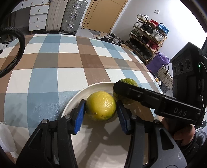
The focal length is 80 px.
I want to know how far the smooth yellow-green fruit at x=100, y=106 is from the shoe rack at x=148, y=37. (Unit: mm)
Close to 1657mm.

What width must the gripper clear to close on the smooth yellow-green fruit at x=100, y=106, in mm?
Best guess: 42mm.

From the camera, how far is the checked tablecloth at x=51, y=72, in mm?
Approximately 153mm.

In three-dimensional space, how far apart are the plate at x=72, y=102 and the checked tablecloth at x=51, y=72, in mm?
Roughly 96mm in a straight line.

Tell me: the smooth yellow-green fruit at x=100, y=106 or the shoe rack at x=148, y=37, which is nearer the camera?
Going with the smooth yellow-green fruit.

